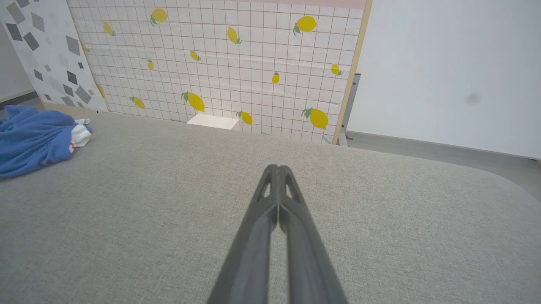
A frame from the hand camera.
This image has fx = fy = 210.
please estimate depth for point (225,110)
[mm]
938 millimetres
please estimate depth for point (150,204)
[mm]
265 millimetres
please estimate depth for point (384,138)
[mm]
1027 millimetres
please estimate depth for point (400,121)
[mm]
967 millimetres
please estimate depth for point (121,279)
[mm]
189 millimetres
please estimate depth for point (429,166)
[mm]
378 millimetres
